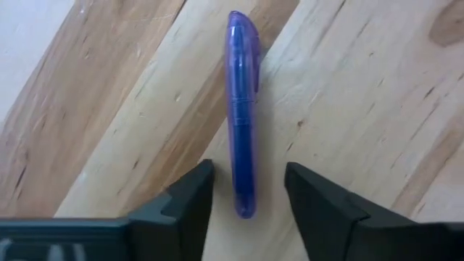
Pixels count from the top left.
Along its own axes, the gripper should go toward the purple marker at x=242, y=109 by 1 cm to the left and 4 cm up.
